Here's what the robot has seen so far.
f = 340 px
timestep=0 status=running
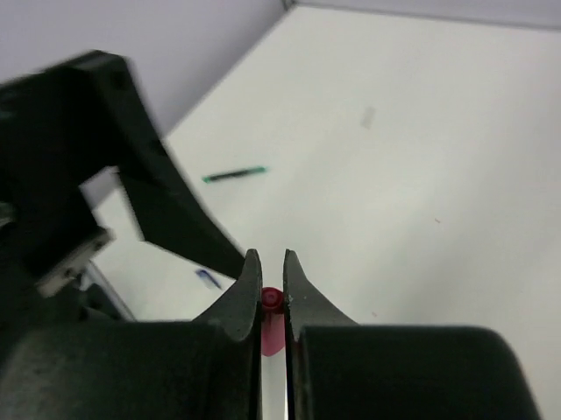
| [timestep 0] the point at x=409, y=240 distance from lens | 41 cm |
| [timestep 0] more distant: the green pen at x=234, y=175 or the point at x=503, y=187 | the green pen at x=234, y=175 |
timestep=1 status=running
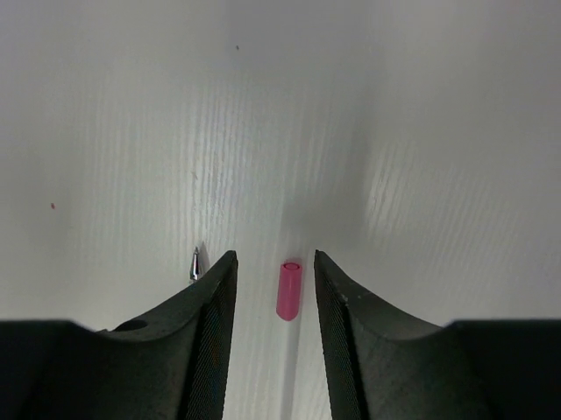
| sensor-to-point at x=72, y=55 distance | 18 cm |
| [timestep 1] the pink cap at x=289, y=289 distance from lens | 19 cm |
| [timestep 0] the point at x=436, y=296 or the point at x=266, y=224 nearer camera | the point at x=436, y=296 |
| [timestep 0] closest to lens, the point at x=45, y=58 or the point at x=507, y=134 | the point at x=507, y=134 |
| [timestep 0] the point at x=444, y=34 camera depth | 58 cm |
